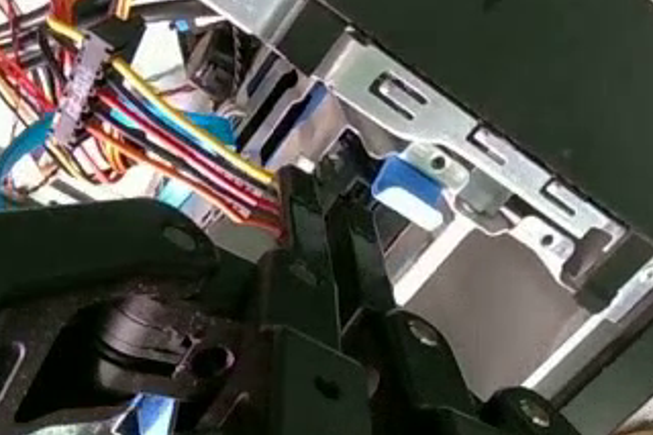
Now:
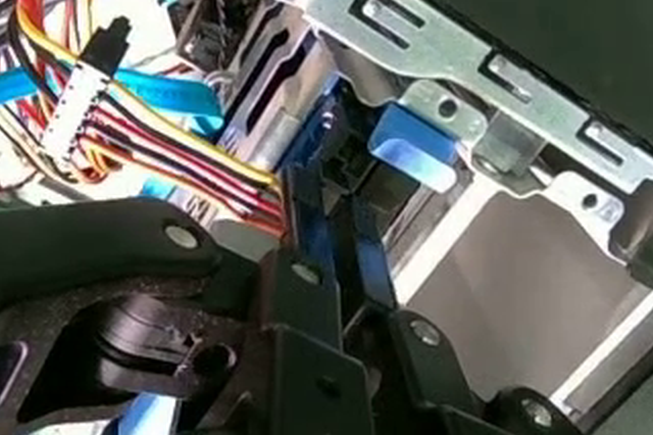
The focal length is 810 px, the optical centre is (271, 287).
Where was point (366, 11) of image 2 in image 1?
[382, 90]
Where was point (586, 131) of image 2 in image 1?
[548, 188]
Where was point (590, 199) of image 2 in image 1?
[548, 238]
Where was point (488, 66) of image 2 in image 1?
[474, 136]
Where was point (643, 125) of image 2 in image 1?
[592, 188]
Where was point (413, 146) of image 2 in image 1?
[408, 192]
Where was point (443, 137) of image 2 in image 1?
[433, 185]
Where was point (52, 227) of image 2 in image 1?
on the gripper
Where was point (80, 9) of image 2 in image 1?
hidden
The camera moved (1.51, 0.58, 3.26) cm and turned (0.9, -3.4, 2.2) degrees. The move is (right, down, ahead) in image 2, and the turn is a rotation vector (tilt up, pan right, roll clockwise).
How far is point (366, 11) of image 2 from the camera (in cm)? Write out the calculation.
Match in image 1: (382, 90)
Lens distortion: small
Corrected for the turn = (382, 90) rotated by (-0.9, 3.4, -2.2) degrees = (423, 97)
Parallax in y = 97 − 11 = 86 px
Pixels from centre = 97 − 287 = -190 px
Depth = (focal length × move down − pixels from centre × move ahead) ÷ parallax = (810 × 0.58 − (-190) × 3.26) ÷ 86 = (469.8 − (-619.4)) ÷ 86 = 1089.2 ÷ 86 = 12.7 cm
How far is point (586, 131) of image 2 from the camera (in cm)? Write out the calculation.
Match in image 1: (548, 188)
Lens distortion: small
Corrected for the turn = (548, 188) rotated by (-0.9, 3.4, -2.2) degrees = (598, 187)
Parallax in y = 187 − 131 = 56 px
Pixels from centre = 187 − 287 = -100 px
Depth = (focal length × move down − pixels from centre × move ahead) ÷ parallax = (810 × 0.58 − (-100) × 3.26) ÷ 56 = (469.8 − (-326)) ÷ 56 = 795.8 ÷ 56 = 14.2 cm
